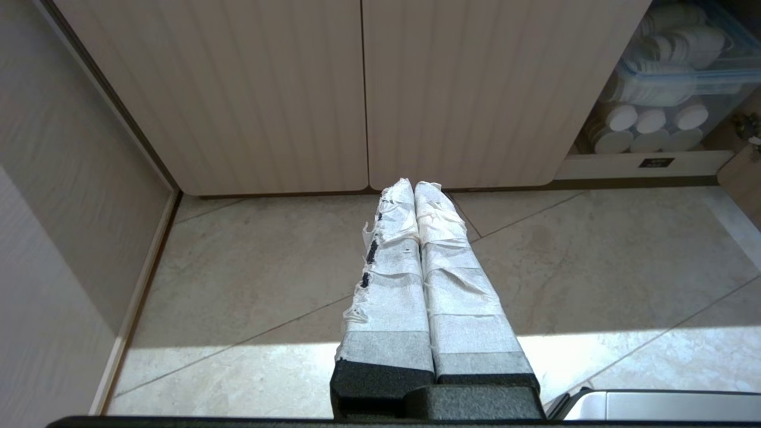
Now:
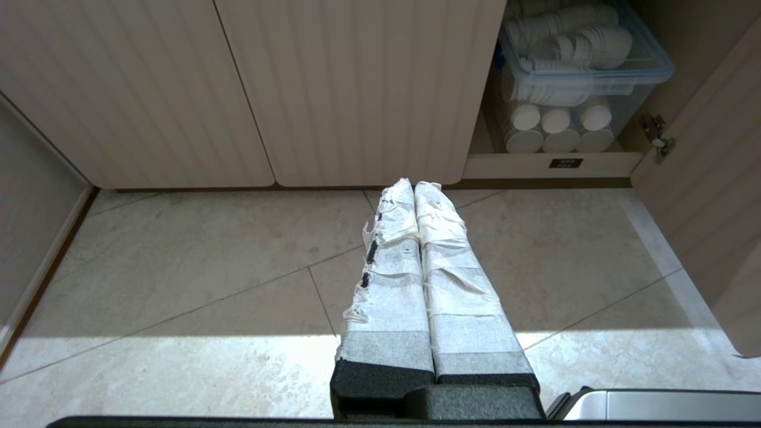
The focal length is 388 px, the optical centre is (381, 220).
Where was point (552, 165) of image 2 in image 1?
[642, 165]
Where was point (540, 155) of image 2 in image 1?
[631, 155]
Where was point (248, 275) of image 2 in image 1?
[349, 280]
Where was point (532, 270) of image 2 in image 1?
[631, 269]
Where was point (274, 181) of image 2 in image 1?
[368, 184]
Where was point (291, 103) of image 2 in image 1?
[408, 107]
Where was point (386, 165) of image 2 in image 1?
[482, 167]
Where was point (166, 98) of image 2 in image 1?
[284, 104]
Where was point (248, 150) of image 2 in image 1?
[350, 155]
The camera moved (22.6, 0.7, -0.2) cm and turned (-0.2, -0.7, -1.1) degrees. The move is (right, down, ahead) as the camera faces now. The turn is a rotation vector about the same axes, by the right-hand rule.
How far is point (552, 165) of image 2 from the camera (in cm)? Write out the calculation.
Same point in image 1: (642, 165)
Lens distortion: small
Corrected for the turn = (642, 165) rotated by (0.2, 0.7, 1.1) degrees = (650, 168)
Disparity in x = 650 − 552 = 98 px
Pixels from centre = 650 − 381 = 269 px
Depth = (focal length × move right − pixels from centre × move ahead) / disparity = (388 × 22.6 − 269 × (-0.2)) / 98 = (8768.8 − (-53.8)) / 98 = 8822.6 / 98 = 90.0 cm
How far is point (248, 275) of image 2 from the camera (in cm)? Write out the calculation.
Same point in image 1: (349, 280)
Lens distortion: small
Corrected for the turn = (349, 280) rotated by (0.2, 0.7, 1.1) degrees = (353, 278)
Disparity in x = 353 − 248 = 105 px
Pixels from centre = 353 − 381 = -28 px
Depth = (focal length × move right − pixels from centre × move ahead) / disparity = (388 × 22.6 − (-28) × (-0.2)) / 105 = (8768.8 − 5.6) / 105 = 8763.2 / 105 = 83.5 cm
